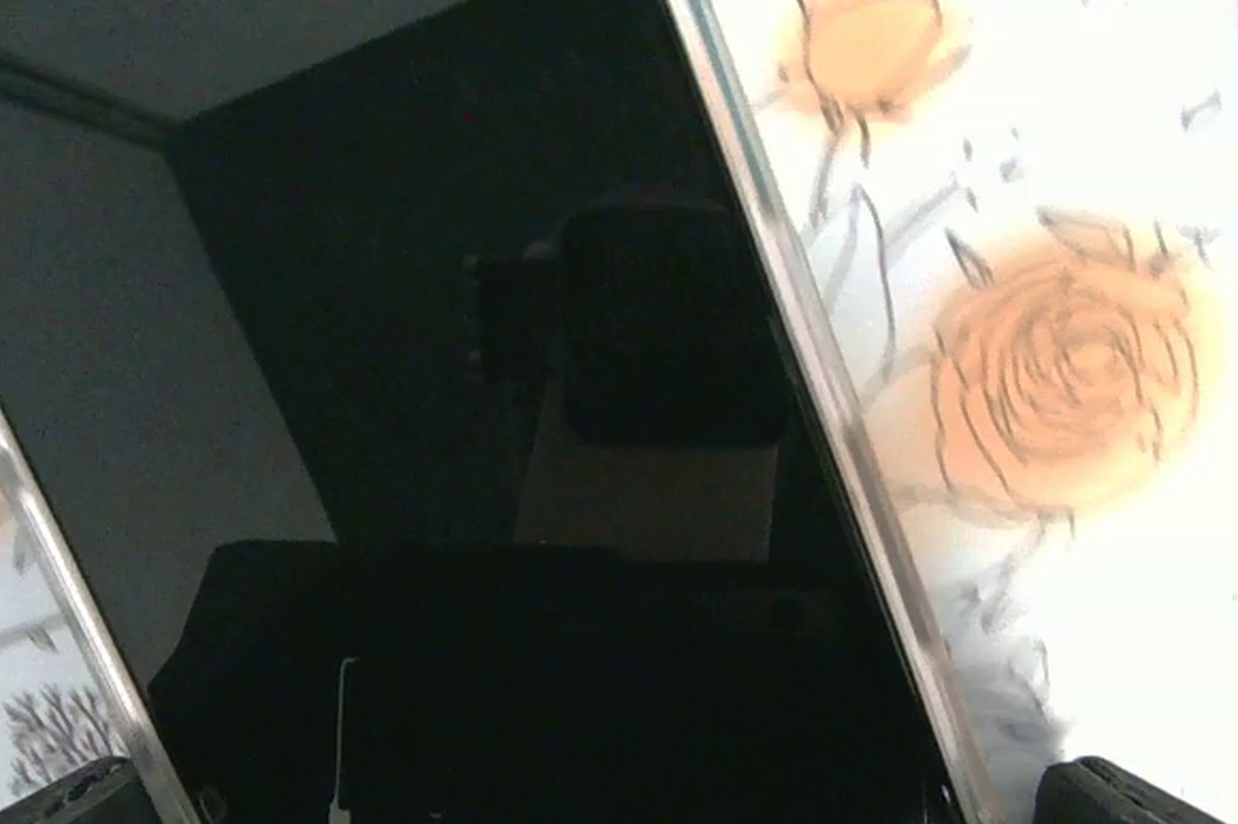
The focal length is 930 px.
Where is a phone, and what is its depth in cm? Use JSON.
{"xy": [346, 252], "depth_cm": 9.1}
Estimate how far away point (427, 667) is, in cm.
9.5
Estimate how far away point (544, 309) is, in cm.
9.1
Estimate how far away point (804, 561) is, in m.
0.092
